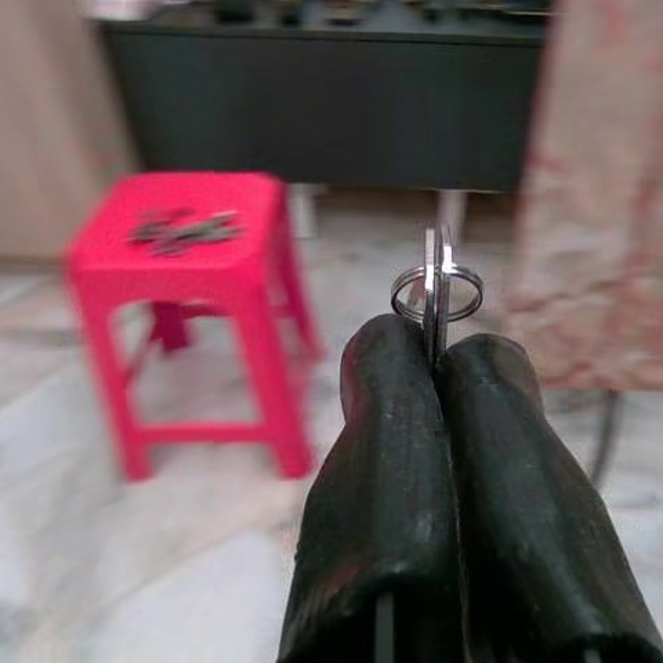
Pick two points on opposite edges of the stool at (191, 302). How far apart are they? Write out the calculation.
Physical size ≈ 44.0 cm
Opposite edges: (163, 172), (222, 441)
Apparent size = sqrt((222 - 163)^2 + (441 - 172)^2) = 275 px
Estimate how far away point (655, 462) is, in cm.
102.0
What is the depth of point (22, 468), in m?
0.975
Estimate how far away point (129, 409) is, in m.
0.861
